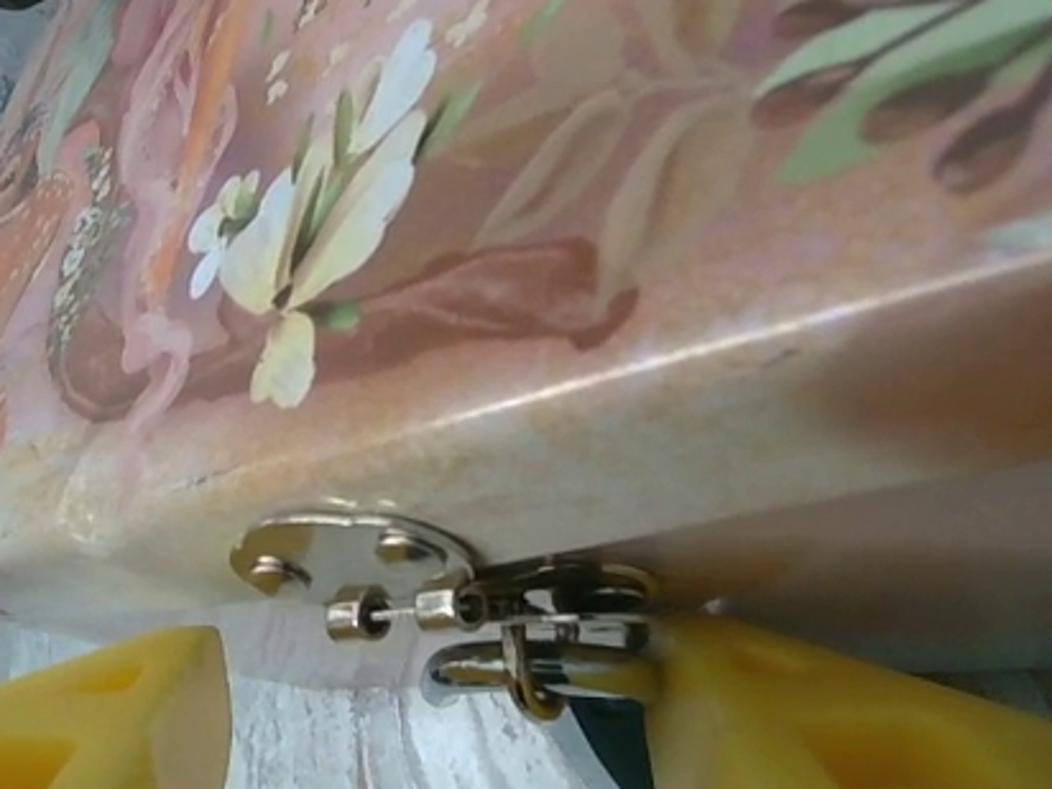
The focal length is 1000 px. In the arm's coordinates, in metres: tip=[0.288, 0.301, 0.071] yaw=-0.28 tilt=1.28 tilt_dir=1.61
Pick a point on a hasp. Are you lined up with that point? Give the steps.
Hasp: at (330, 557)
Spot straight below the gripper: (433, 667)
Gap right in the picture ≈ 0.013 m (measured parallel to the ground, though from here the point appears left of the landing spot)
Gap up in the picture ≈ -0.001 m
Picture right, in the arm's axes = (cos(yaw), sin(yaw)) = (cos(-0.28), sin(-0.28)) = (0.961, -0.276)
Picture up, in the arm's axes = (-sin(yaw), cos(yaw)) = (0.276, 0.961)
Move = gap right × picture right + gap up × picture up = 0.013 × (0.961, -0.276) + (-0.001) × (0.276, 0.961) = (0.012, -0.005) m
Goal = tip + move = (0.288, 0.301) + (0.012, -0.005) = (0.300, 0.296) m
Length of the move = √(0.012² + (-0.005)²) = 0.013 m
Lined up (within 0.02 m)? 0.013 < 0.02, so yes
